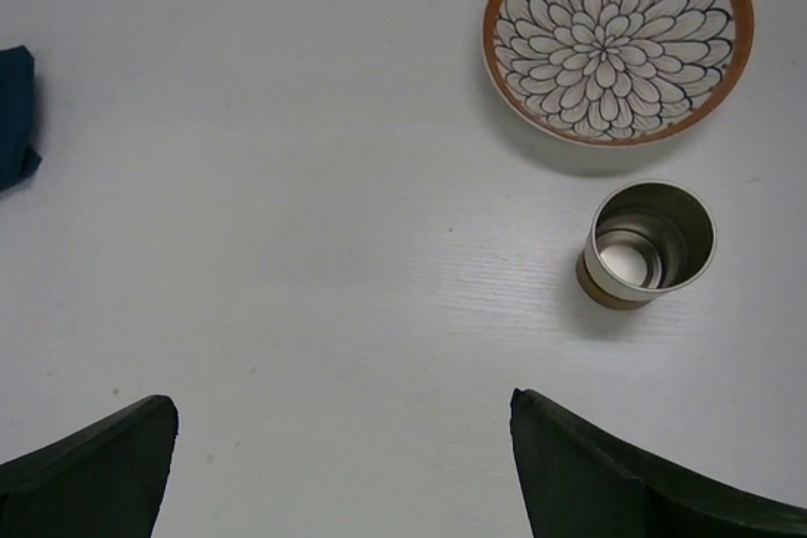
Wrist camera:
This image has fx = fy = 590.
What's the approach-axis offset to the cup at pixel x=652, y=235 from the fingertips? I need it in centimetres. Number only.
25.5
Is the gripper to the left of the cup at pixel x=652, y=235 in the image?
Yes.
